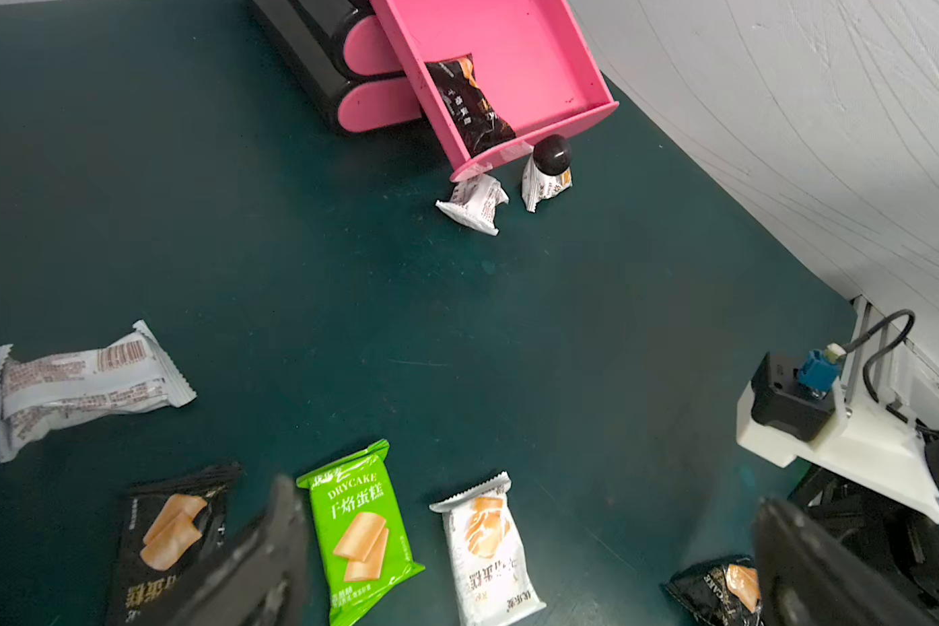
where's the green packet at (366, 552) from the tool tip, lateral vertical and depth
(A) 92 mm to the left, then 157 mm up, then 94 mm forward
(B) 92 mm to the left, then 157 mm down, then 94 mm forward
(C) 92 mm to the right, then 157 mm down, then 94 mm forward
(D) 92 mm to the right, then 157 mm up, then 94 mm forward
B
The black packet at (142, 583) - right of the hand or not?
(A) No
(B) Yes
A
if the hand moves 200 mm straight ahead, does it still fall short of the black packet at (142, 583)
(A) No
(B) Yes
A
